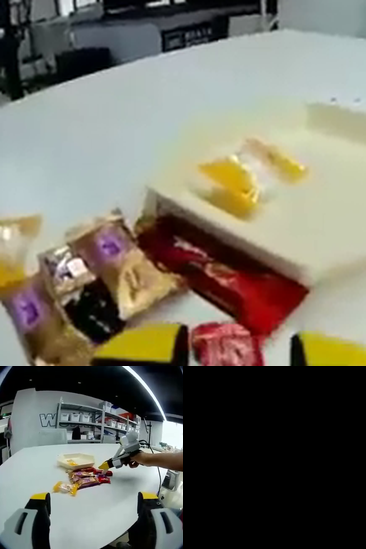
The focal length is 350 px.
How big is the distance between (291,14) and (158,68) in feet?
7.115

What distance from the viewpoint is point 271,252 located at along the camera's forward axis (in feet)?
0.501

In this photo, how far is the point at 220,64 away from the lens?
63.0 centimetres

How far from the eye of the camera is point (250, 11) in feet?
7.927

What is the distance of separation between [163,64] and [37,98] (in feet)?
0.852

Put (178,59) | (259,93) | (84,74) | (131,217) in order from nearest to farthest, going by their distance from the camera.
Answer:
(131,217), (259,93), (178,59), (84,74)

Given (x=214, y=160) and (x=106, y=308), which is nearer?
(x=106, y=308)

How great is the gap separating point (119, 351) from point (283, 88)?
17.97 inches

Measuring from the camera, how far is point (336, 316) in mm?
154

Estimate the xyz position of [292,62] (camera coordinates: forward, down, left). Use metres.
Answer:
(0.609, -0.225, -0.201)

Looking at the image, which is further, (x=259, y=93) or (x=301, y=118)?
(x=259, y=93)

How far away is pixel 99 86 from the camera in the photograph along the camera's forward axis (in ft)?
1.935

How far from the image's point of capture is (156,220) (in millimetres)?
224

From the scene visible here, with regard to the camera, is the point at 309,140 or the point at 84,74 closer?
the point at 309,140

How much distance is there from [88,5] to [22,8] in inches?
43.53

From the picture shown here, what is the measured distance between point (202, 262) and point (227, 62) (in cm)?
54.4

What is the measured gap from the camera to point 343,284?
17.1 cm

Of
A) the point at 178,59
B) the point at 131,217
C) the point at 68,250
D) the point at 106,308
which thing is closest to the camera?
the point at 106,308

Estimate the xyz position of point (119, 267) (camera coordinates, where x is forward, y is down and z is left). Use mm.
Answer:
(185, 46, 35)

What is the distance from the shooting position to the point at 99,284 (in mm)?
182

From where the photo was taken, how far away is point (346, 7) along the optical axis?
2.070 m

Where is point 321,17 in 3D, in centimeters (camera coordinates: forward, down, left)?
(222.0, -121.2, -97.6)

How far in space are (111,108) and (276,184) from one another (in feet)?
0.974
